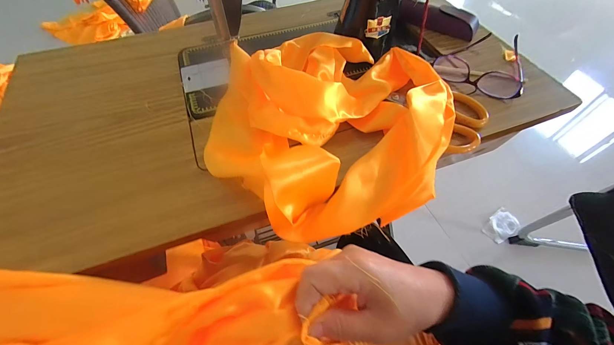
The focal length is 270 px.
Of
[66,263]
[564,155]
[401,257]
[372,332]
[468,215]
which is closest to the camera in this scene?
[372,332]

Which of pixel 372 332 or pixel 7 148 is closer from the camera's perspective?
pixel 372 332

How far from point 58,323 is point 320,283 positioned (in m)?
0.240

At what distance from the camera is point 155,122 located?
371 mm

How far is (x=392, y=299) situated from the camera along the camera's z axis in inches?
7.60

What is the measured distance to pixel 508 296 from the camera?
0.219 meters

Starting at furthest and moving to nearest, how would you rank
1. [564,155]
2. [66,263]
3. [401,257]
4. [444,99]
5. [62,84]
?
[564,155], [401,257], [62,84], [444,99], [66,263]

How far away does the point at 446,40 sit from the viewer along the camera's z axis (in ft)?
1.559

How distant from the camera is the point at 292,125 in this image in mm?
326

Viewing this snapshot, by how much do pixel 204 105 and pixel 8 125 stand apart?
25.4 centimetres

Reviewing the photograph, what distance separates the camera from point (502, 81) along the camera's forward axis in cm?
40.5

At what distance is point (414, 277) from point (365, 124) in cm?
20.2

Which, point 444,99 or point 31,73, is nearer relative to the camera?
point 444,99

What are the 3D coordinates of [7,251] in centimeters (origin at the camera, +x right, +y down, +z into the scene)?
(-29.9, 7.9, 26.6)

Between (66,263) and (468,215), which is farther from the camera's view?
(468,215)

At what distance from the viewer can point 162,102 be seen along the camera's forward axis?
394 millimetres

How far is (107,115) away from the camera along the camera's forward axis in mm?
375

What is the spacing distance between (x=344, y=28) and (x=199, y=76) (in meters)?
0.250

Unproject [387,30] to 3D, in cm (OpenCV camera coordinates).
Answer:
(12.9, -22.7, 42.7)

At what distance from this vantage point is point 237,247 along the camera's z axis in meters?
0.492

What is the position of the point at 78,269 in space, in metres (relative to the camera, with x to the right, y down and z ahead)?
(-0.224, 0.095, 0.261)

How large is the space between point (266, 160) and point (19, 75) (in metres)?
0.464

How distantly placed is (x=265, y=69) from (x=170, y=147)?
0.159 meters
